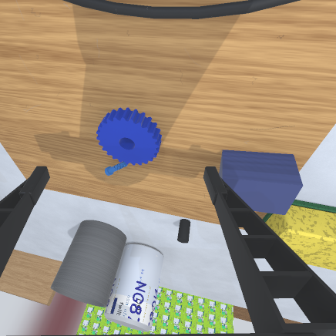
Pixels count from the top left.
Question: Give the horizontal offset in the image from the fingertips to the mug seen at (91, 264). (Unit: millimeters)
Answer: left 63 mm

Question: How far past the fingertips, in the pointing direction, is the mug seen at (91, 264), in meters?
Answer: 0.051 m

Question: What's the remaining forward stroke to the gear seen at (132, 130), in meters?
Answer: 0.033 m

